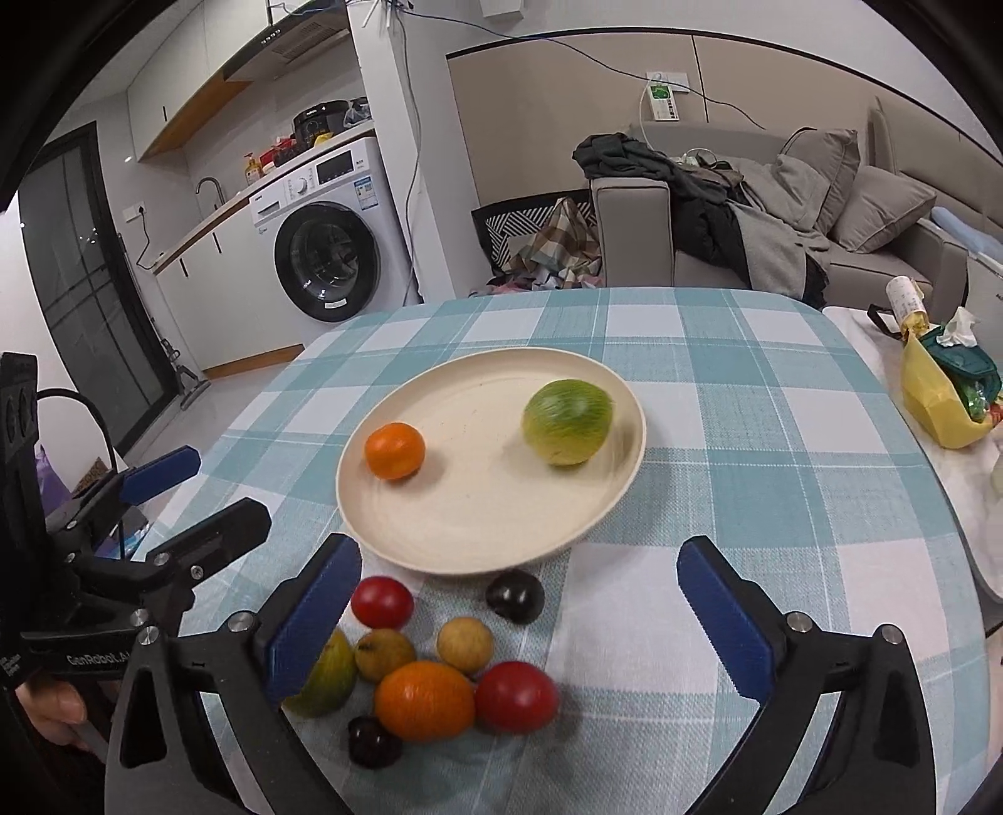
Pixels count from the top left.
Sweeping the red tomato at pixel 383,602 away from the green-yellow round fruit at pixel 568,420 means moving it which way in the image, left or right? Answer: Left.
If objects were handed over in order from the top of the image to the bottom, which of the small orange at pixel 395,451 or the dark plum at pixel 516,596 would be handed over last? Answer: The dark plum.
A robot must accept the correct claim about distance to the camera. Which does it accept: the small orange at pixel 395,451 is nearer or the bigger orange fruit at pixel 425,699 is nearer? Answer: The bigger orange fruit is nearer.
Measuring in pixels up from the bottom edge of the photo, is the small orange at pixel 395,451 at a lesser height than the bigger orange fruit at pixel 425,699? Answer: No.
Would the gripper need to open less wide for the green-yellow round fruit at pixel 568,420 than for the dark plum at pixel 516,596? Answer: No.
